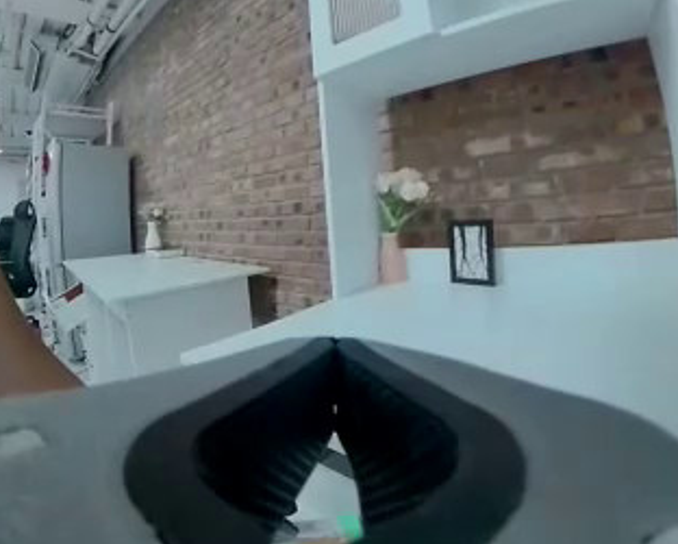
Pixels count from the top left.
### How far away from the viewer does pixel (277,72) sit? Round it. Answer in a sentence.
Looking through the camera, pixel (277,72) is about 119 cm away.

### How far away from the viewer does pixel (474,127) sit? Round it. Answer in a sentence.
Looking through the camera, pixel (474,127) is about 79 cm away.

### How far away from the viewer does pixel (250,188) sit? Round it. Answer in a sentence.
Looking through the camera, pixel (250,188) is about 141 cm away.

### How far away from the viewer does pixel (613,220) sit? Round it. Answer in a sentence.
Looking through the camera, pixel (613,220) is about 65 cm away.

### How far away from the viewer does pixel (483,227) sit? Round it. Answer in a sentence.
Looking through the camera, pixel (483,227) is about 73 cm away.

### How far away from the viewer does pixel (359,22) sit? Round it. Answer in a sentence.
Looking through the camera, pixel (359,22) is about 57 cm away.

